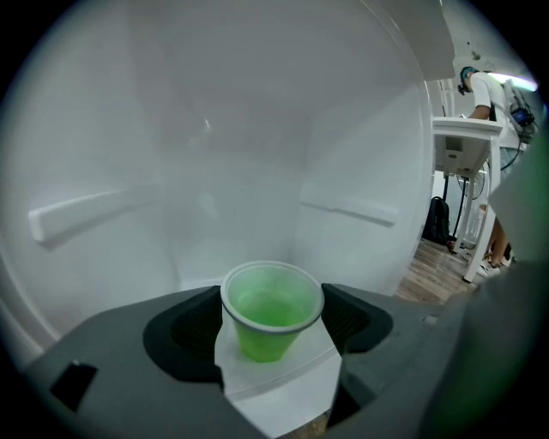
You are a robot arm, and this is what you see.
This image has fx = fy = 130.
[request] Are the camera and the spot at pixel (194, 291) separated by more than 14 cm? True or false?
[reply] false
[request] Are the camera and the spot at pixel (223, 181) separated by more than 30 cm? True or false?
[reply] false
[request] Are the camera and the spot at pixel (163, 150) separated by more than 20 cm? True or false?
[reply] false
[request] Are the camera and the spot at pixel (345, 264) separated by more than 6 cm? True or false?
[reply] true
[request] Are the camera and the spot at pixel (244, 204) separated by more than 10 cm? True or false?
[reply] true
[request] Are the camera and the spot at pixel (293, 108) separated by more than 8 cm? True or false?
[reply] true
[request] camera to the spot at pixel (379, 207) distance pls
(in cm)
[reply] 10.8
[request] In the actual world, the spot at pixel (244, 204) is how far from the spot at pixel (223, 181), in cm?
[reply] 4.1
